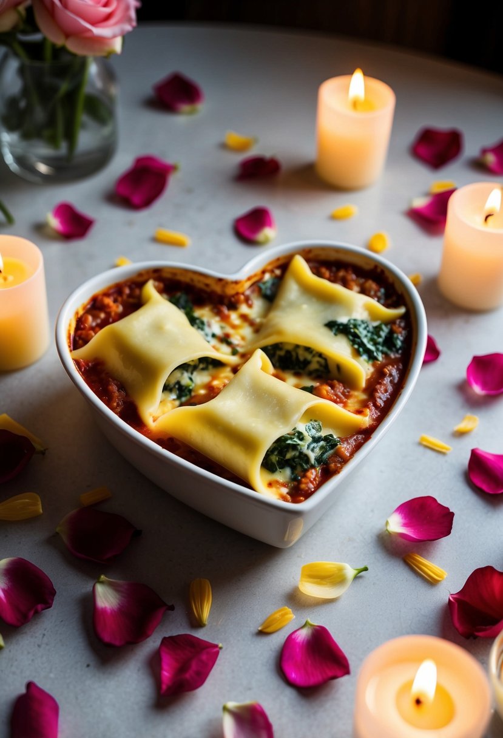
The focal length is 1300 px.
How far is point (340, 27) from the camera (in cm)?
113.8
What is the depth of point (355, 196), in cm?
88.8
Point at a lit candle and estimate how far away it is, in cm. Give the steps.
Position in the image: (352, 130)
Opposite edges: (345, 189), (360, 69)
Size in pixels = sqrt((360 - 345)^2 + (189 - 69)^2) = 121 px
Physical size ≈ 8.0 cm
Depth = focal length * physical size / size in pixels = 1300 * 8.0 / 121 = 86.0 cm
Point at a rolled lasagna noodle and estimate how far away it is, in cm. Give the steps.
Position in the image: (253, 420)
Opposite edges: (156, 430), (364, 416)
Size in pixels = sqrt((364 - 156)^2 + (430 - 416)^2) = 208 px
Physical size ≈ 10.5 cm
Depth = focal length * physical size / size in pixels = 1300 * 10.5 / 208 = 65.6 cm
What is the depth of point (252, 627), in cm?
64.1
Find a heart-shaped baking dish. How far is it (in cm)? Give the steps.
Position in the image: (201, 480)
Opposite edges: (136, 465), (413, 289)
Size in pixels = sqrt((413 - 136)^2 + (465 - 289)^2) = 328 px
Physical size ≈ 16.8 cm
Depth = focal length * physical size / size in pixels = 1300 * 16.8 / 328 = 66.6 cm
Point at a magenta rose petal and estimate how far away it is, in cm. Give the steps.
Position in the image: (96, 533)
Opposite edges: (56, 529), (138, 534)
Size in pixels = sqrt((138 - 56)^2 + (534 - 529)^2) = 82 px
Physical size ≈ 4.2 cm
Depth = focal length * physical size / size in pixels = 1300 * 4.2 / 82 = 66.6 cm
